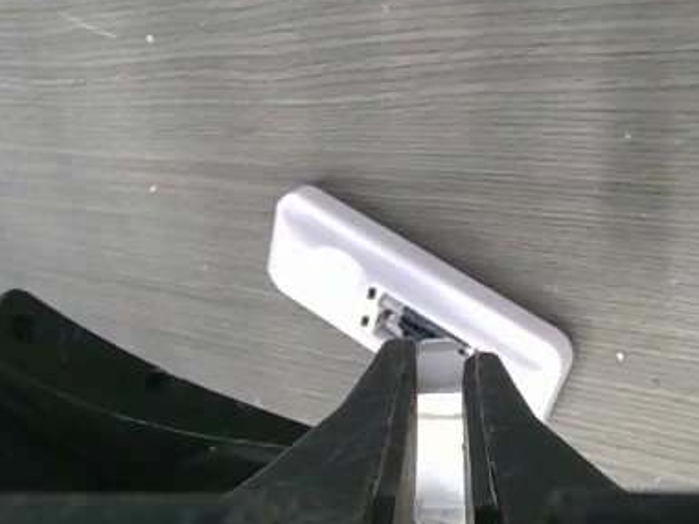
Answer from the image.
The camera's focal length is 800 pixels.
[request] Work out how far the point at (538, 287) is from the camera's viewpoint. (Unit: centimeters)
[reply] Approximately 28.0 centimeters
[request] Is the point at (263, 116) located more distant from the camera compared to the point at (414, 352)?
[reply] Yes
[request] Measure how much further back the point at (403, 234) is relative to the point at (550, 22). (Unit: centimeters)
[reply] Approximately 6.9 centimeters
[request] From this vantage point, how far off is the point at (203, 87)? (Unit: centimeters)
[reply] Approximately 35.2 centimeters
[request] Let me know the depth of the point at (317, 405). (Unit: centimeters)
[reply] Approximately 38.4 centimeters
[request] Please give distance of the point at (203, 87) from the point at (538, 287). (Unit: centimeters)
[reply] Approximately 17.0 centimeters
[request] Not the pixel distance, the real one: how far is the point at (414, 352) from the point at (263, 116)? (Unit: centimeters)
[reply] Approximately 21.4 centimeters
